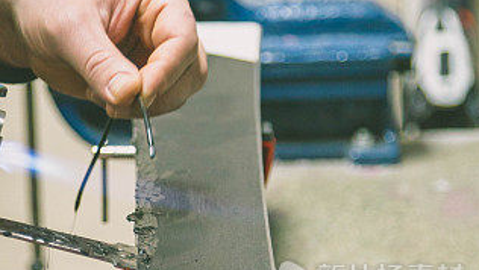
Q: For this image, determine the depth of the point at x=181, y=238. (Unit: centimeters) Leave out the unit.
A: 81.8
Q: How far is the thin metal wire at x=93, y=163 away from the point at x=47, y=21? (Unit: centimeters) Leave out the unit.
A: 9.9
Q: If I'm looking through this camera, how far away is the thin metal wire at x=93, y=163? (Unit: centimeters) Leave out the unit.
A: 85.1
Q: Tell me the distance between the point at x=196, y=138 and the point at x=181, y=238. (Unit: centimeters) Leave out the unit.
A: 14.5
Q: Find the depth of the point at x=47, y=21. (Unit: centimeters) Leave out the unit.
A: 89.2
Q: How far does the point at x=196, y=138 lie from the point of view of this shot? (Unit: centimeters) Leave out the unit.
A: 94.6
